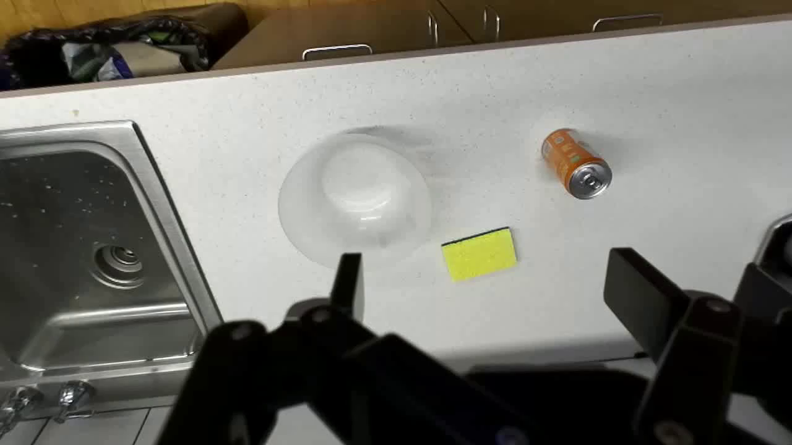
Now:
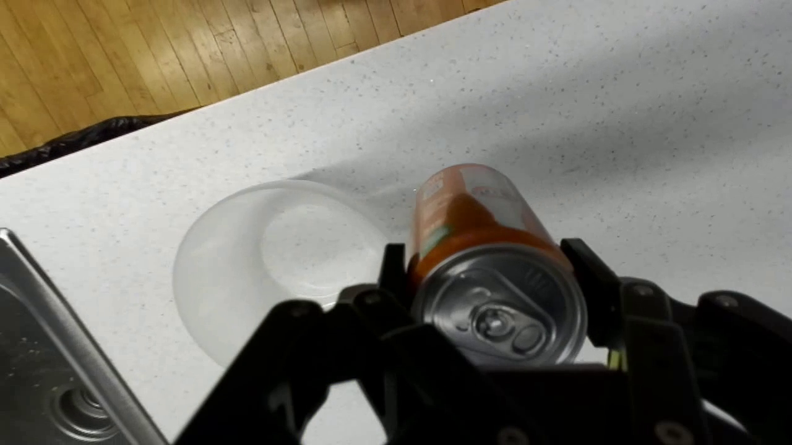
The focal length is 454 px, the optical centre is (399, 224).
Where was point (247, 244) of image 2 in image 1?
[316, 167]
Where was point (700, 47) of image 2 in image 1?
[636, 102]
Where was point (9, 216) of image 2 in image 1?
[138, 112]
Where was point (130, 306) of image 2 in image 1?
[213, 194]
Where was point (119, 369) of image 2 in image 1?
[191, 237]
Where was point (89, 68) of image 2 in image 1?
out of view
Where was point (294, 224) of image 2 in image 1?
[351, 159]
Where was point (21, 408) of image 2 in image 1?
[62, 254]
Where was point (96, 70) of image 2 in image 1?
out of view
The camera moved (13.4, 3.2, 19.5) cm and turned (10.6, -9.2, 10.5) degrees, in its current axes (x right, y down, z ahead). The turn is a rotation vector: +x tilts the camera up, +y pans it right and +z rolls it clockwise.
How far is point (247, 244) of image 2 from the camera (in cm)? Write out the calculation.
Same point in image 1: (316, 167)
Lens distortion: small
With the camera's turn undone = (316, 167) rotated by (-10.6, 9.2, -10.5) degrees = (389, 260)
Shift in x = 389 - 247 = 142 px
Pixels from centre = 389 - 399 = -10 px
Depth = (focal length * move right - pixels from centre * move ahead) / shift = (454 * 13.4 - (-10) * 19.5) / 142 = (6083.6 - (-195)) / 142 = 6278.6 / 142 = 44.2 cm
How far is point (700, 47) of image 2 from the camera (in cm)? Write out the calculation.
Same point in image 1: (636, 102)
Lens distortion: small
With the camera's turn undone = (636, 102) rotated by (-10.6, 9.2, -10.5) degrees = (704, 131)
Shift in y = 131 - 47 = 84 px
Pixels from centre = 131 - 224 = -93 px
Depth = (focal length * move down - pixels from centre * move ahead) / shift = (454 * 3.2 - (-93) * 19.5) / 84 = (1452.8 - (-1813.5)) / 84 = 3266.3 / 84 = 38.9 cm
